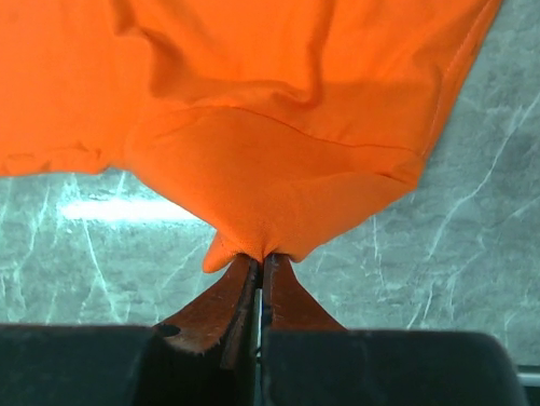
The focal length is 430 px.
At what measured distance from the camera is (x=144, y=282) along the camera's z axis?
1.036ft

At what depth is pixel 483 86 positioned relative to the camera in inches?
9.88

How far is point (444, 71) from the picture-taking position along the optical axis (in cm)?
24.6

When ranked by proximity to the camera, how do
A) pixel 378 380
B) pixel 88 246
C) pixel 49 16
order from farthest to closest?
pixel 88 246 → pixel 49 16 → pixel 378 380

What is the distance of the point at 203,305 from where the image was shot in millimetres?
91

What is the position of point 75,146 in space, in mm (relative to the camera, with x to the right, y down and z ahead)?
(-134, -39, 295)

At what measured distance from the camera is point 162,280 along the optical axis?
313 millimetres

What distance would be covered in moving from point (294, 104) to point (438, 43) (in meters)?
0.090

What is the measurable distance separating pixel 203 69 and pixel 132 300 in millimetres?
177

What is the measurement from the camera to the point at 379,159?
0.257 m

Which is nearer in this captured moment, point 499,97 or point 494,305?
point 499,97

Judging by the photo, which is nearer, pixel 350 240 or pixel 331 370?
pixel 331 370

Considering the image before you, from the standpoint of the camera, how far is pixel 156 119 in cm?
27.4

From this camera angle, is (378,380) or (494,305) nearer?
(378,380)

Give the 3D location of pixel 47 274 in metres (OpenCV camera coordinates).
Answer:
(-0.170, 0.055, 0.327)

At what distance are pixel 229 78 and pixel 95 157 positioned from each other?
4.28 inches

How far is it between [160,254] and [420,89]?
0.680 ft

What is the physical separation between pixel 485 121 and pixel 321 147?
10.2cm

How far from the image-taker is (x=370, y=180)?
235 millimetres

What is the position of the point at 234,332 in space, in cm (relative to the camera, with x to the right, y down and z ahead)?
(-0.6, 2.3, 7.6)

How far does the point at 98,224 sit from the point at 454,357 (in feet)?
1.019

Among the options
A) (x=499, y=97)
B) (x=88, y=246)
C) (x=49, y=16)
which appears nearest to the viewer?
(x=499, y=97)

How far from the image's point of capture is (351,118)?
259 millimetres
